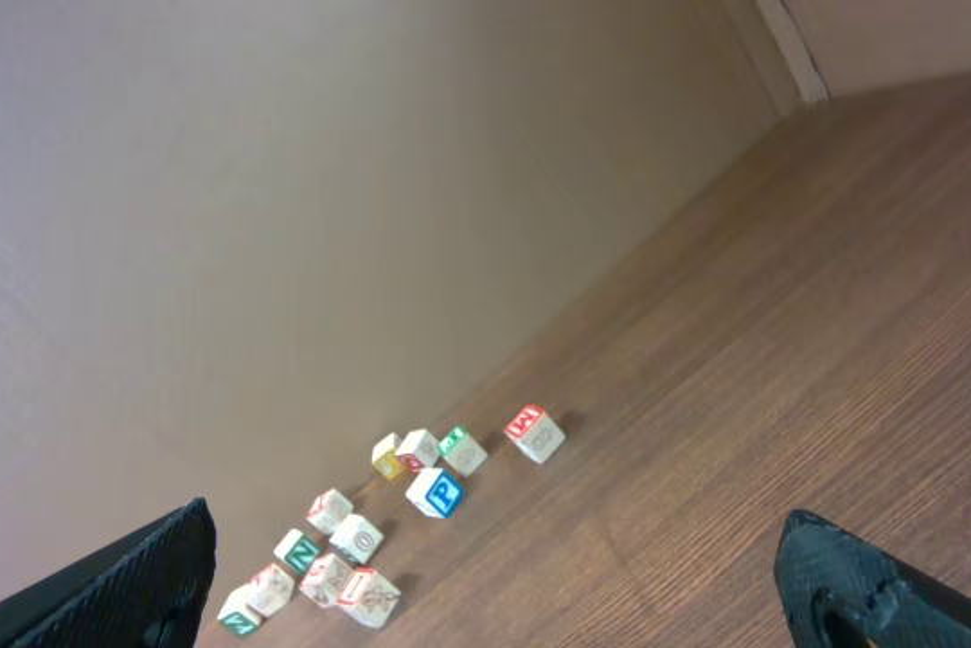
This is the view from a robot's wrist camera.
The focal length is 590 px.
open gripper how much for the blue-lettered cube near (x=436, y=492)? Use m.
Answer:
0.041 metres
